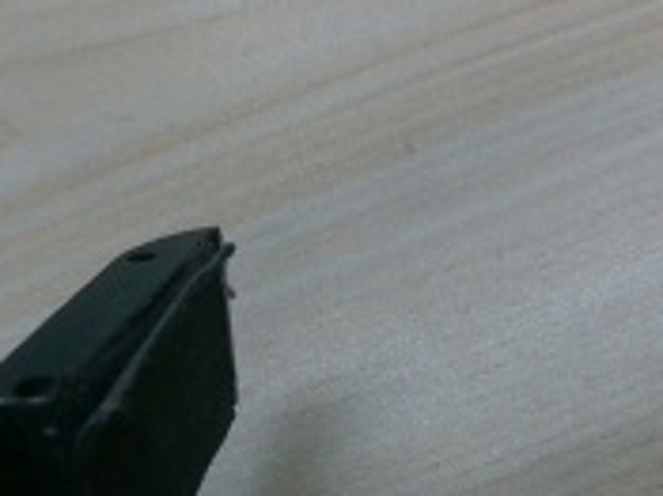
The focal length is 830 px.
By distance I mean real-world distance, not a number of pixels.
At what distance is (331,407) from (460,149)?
49 millimetres

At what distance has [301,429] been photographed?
0.125 meters

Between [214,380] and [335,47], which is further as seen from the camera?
[335,47]

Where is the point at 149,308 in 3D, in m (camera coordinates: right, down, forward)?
(-0.017, 0.006, 0.081)

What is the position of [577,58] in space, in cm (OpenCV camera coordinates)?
(4.5, -3.5, 14.5)

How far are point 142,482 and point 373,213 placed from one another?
2.76 inches

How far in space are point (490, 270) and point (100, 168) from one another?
0.070 meters

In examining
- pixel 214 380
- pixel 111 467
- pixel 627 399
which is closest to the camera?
pixel 111 467

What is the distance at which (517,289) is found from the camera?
0.128 metres

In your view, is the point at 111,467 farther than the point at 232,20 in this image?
No

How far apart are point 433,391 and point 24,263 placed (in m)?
0.071

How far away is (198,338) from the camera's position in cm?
8.9

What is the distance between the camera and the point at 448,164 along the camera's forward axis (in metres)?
0.140

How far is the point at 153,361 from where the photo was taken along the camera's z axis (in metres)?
0.078

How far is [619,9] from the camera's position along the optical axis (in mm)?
148

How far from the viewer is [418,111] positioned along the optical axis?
0.145 metres

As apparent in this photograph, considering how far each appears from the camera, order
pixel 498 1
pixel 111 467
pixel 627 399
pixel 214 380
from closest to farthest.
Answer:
pixel 111 467, pixel 214 380, pixel 627 399, pixel 498 1

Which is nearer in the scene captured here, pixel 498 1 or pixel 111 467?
pixel 111 467

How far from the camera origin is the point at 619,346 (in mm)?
122

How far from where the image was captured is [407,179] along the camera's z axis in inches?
5.50

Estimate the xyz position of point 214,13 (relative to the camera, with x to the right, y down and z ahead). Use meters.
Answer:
(-0.022, -0.045, 0.161)

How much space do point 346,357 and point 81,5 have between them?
0.294 ft
